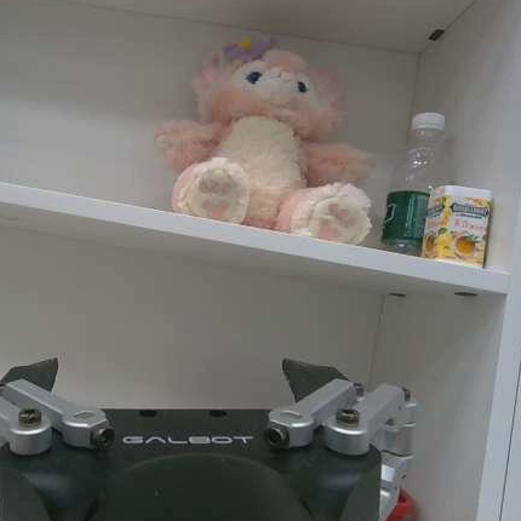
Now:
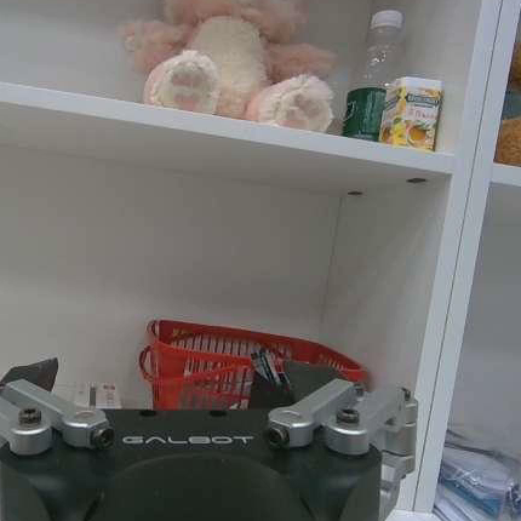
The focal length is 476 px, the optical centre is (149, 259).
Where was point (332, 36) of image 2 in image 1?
[371, 131]
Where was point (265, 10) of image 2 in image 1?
[301, 110]
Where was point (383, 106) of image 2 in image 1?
[426, 212]
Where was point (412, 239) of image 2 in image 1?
[463, 358]
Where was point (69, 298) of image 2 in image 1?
[91, 391]
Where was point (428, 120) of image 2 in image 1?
[476, 232]
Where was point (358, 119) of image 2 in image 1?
[398, 223]
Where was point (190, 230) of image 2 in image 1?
[220, 325]
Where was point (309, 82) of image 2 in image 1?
[344, 191]
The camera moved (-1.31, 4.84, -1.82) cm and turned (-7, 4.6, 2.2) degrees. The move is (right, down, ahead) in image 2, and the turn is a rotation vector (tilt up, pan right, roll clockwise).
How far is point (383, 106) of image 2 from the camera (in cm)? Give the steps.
In image 1: (426, 212)
Lens distortion: small
Without the rotation = (426, 212) rotated by (7, -4.6, -2.2) degrees = (379, 146)
Shift in y = 146 - 106 = 40 px
Pixels from centre = 146 - 259 = -113 px
Depth = (focal length · move down - pixels from centre · move ahead) / shift = (476 · 4.84 - (-113) · (-1.82)) / 40 = (2303.84 - 205.66) / 40 = 2098.18 / 40 = 52.5 cm
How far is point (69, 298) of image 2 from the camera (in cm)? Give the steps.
In image 1: (91, 391)
Lens distortion: small
Without the rotation = (91, 391) rotated by (7, -4.6, -2.2) degrees = (58, 334)
Shift in y = 334 - 298 = 36 px
Pixels from centre = 334 - 259 = 75 px
Depth = (focal length · move down - pixels from centre · move ahead) / shift = (476 · 4.84 - 75 · (-1.82)) / 36 = (2303.84 - (-136.5)) / 36 = 2440.34 / 36 = 67.8 cm
